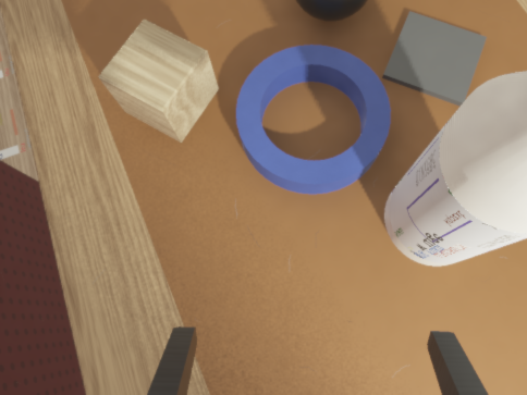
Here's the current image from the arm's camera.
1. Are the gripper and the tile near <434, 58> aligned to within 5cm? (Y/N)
N
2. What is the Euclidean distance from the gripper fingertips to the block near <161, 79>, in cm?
approx. 21.1cm
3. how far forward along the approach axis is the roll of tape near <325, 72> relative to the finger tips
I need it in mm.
approx. 235mm
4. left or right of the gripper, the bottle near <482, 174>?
right
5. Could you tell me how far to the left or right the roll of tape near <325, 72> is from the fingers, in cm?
right 2.2cm
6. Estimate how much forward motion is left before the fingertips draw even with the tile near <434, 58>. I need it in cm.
approx. 25.5cm
